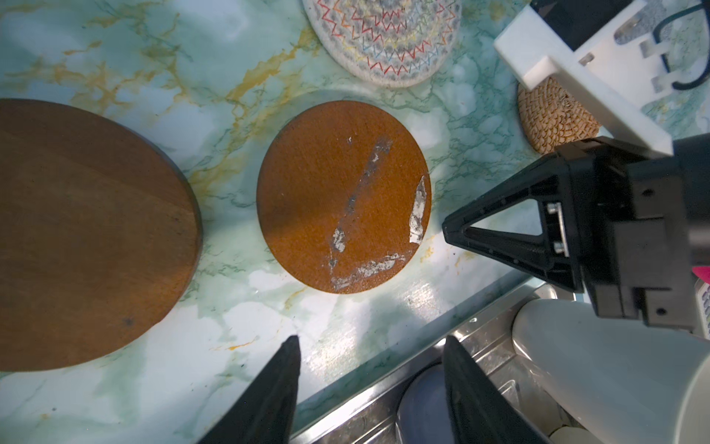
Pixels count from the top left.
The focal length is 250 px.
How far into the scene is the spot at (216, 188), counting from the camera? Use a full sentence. Measured from the camera, the spot at (216, 188) is 13.5 cm away.
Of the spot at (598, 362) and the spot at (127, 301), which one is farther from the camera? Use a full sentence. Between the spot at (127, 301) and the spot at (598, 362), the one lying at greater depth is the spot at (598, 362).
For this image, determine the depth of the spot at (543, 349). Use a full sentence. From the lens, the spot at (543, 349) is about 19.0 cm away.
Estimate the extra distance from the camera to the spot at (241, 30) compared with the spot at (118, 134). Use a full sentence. The camera's distance to the spot at (241, 30) is greater than its distance to the spot at (118, 134) by 2.0 cm.
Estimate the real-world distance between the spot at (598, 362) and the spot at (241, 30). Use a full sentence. Taking depth into account, the spot at (598, 362) and the spot at (241, 30) are 27.8 cm apart.
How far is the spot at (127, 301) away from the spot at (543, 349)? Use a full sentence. The real-world distance between the spot at (127, 301) and the spot at (543, 349) is approximately 26.5 cm.
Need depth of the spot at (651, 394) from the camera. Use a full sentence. Seen from the camera, the spot at (651, 394) lies at a depth of 13.0 cm.
